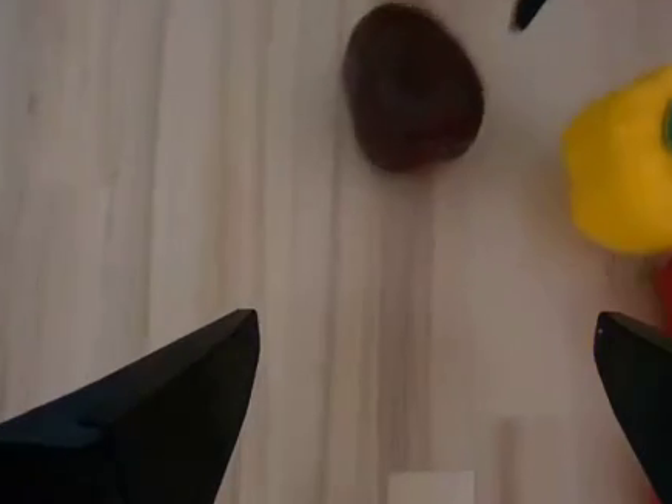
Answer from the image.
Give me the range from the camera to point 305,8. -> It's 27.1 cm away.
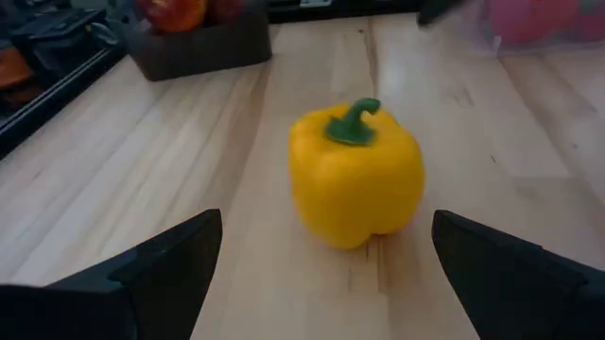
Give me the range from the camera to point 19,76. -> It's 204.0 cm away.
